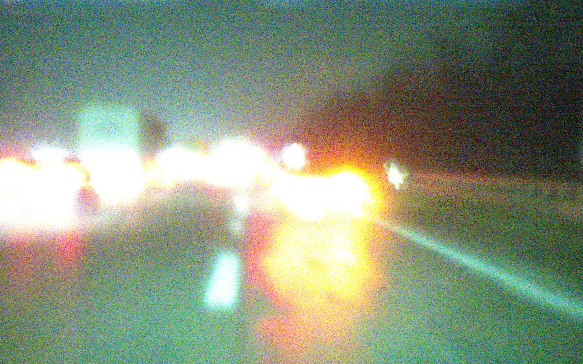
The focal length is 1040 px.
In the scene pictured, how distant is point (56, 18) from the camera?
23.5 metres

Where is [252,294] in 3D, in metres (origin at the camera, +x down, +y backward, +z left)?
(1.34, -12.00, 0.43)

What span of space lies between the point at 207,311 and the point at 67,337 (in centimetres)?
200

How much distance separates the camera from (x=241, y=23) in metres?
23.7

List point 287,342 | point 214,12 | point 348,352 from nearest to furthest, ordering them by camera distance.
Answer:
point 348,352 → point 287,342 → point 214,12

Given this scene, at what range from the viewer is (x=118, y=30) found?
2369cm

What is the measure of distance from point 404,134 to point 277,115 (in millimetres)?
2985

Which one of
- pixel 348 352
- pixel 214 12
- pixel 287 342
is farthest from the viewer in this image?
pixel 214 12

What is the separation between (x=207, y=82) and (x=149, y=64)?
54.3 inches

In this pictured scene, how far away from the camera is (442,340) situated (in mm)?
9094

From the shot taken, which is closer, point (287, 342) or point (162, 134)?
point (287, 342)

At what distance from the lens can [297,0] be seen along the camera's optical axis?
23.6 metres

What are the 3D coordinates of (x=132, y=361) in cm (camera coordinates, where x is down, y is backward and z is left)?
(142, -814, 123)

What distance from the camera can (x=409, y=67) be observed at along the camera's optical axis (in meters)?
23.9

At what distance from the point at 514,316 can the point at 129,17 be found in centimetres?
1505

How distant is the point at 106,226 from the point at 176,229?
62.7 inches

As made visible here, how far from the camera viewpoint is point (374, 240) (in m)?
24.0

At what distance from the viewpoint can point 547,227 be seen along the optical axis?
23.9m

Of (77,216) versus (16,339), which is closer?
(16,339)

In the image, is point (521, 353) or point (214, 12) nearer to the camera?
point (521, 353)

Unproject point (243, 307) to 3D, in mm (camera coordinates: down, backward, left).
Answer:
(1386, -11246, 502)

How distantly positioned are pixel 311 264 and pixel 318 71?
440 centimetres

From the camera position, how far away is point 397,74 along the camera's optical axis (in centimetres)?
2388
